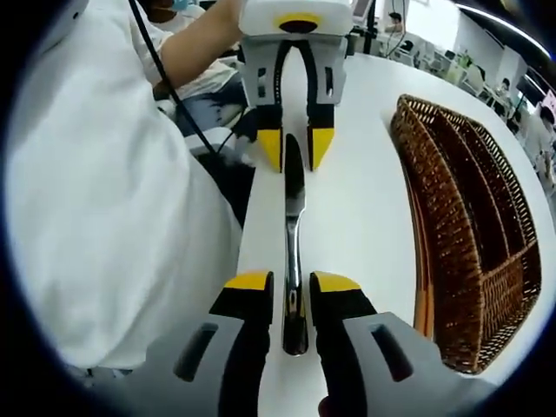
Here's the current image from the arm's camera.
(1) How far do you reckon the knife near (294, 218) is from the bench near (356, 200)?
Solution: Approx. 0.066 meters.
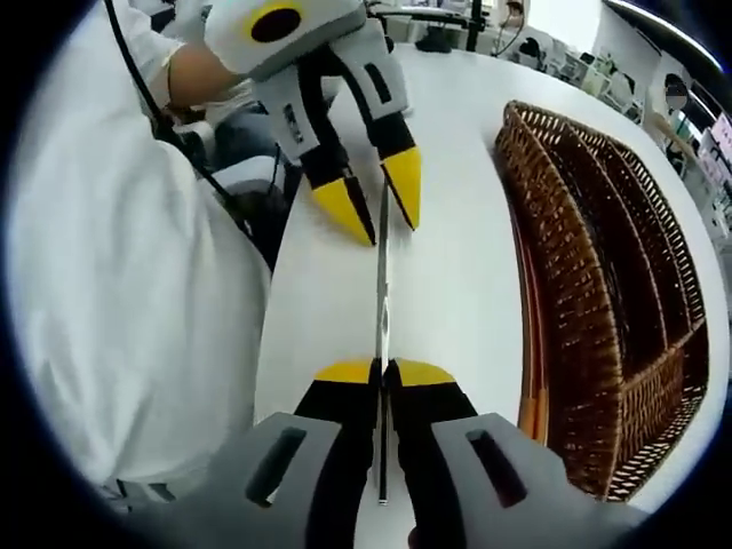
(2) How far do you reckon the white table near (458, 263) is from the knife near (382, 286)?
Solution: Approx. 0.054 meters.
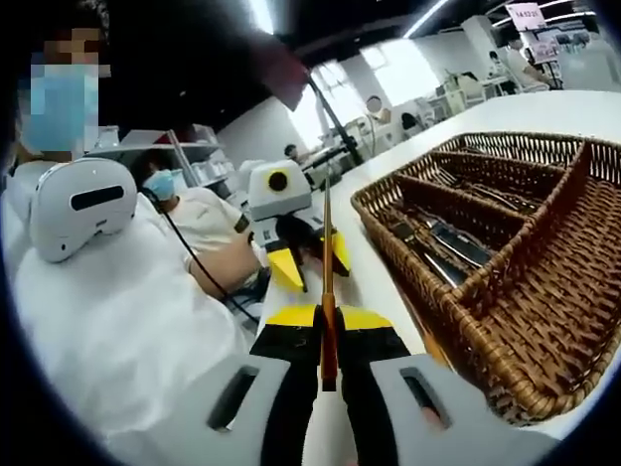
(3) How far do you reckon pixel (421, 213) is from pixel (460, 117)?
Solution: Approx. 0.700 meters.
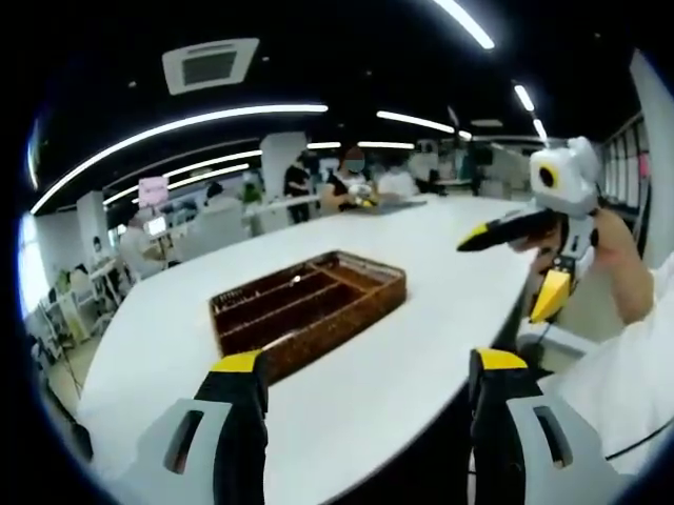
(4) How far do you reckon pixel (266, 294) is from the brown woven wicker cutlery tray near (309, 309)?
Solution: Approx. 0.102 meters.
